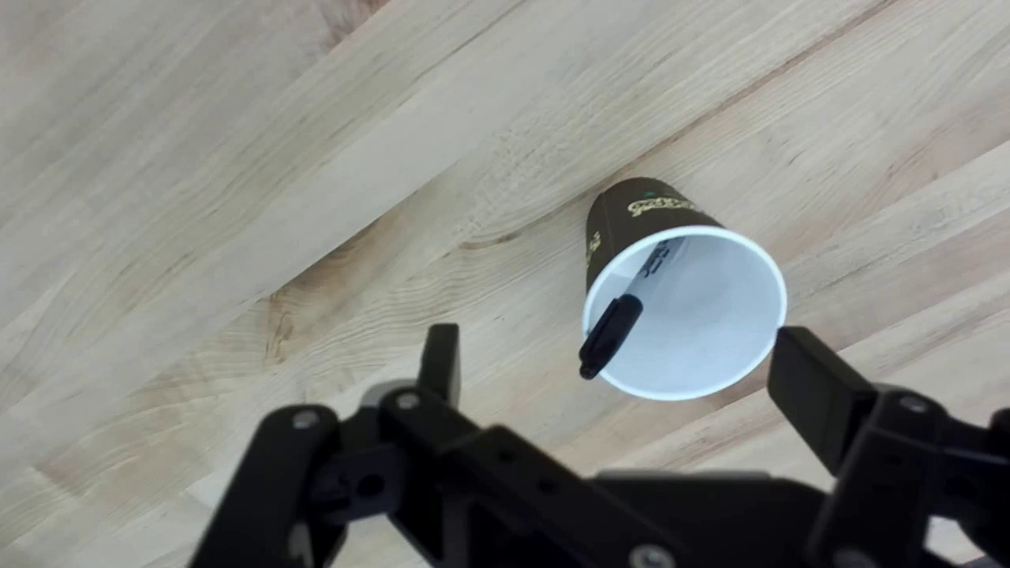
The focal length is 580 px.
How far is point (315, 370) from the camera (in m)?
0.402
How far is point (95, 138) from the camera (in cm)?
32.5
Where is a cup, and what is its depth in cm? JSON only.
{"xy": [631, 208], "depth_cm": 28.4}
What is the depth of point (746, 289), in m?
0.279
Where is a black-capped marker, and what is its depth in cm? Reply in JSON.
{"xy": [611, 335], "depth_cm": 25.6}
